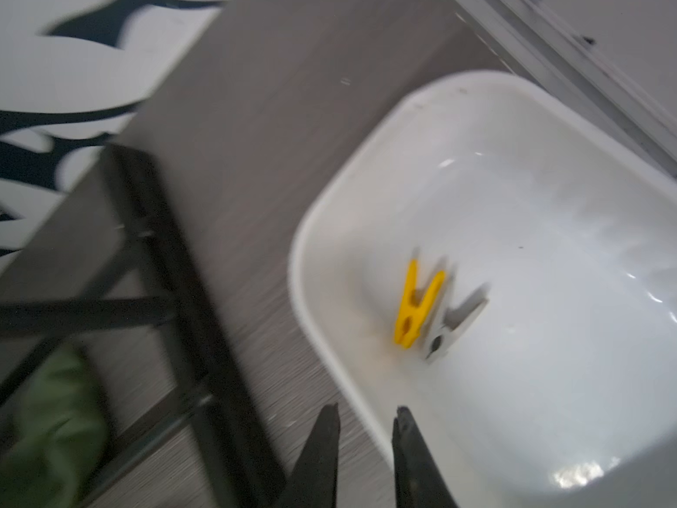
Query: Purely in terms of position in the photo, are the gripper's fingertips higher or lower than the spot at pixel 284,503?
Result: higher
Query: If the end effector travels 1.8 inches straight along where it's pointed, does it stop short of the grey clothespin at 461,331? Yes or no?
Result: yes
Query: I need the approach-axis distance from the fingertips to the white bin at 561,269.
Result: 9 centimetres
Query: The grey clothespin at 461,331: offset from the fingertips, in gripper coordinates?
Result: right by 6 centimetres, down by 4 centimetres, forward by 9 centimetres
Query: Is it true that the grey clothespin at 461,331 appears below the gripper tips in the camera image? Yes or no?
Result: no
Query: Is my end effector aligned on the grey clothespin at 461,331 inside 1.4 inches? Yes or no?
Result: no
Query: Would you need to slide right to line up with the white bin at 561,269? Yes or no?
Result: yes
